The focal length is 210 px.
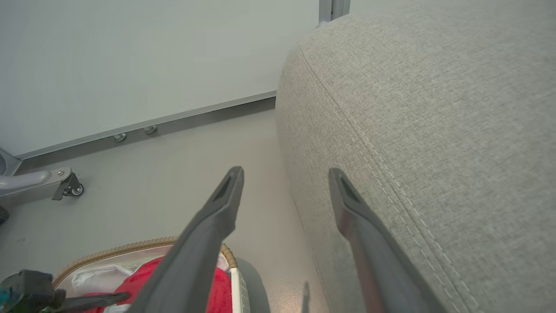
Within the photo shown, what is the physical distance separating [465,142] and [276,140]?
50.4 cm

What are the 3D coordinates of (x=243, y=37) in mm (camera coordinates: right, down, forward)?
(-82, -288, 508)

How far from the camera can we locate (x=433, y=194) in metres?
0.119

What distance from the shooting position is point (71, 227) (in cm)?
52.0

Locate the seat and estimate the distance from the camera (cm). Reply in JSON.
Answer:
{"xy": [434, 131], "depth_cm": 13.5}

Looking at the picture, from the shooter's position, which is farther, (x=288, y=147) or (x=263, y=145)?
(x=263, y=145)

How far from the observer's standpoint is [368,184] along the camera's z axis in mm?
147

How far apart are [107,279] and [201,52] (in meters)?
0.495

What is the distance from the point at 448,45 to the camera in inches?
6.75

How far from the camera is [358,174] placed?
0.507ft

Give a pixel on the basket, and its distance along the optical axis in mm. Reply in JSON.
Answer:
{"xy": [113, 251], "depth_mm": 313}

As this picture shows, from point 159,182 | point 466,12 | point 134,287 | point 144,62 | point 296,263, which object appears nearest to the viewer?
point 466,12

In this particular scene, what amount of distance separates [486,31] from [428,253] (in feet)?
0.649

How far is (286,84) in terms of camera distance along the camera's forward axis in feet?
0.908

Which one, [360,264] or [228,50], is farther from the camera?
[228,50]

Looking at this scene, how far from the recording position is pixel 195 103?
614mm

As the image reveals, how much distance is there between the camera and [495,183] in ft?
0.351

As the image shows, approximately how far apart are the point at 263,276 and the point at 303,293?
0.256ft

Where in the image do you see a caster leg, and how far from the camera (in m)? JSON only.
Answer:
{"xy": [65, 184], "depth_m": 0.539}

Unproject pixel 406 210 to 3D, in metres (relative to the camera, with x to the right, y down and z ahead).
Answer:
(0.077, 0.032, 0.125)
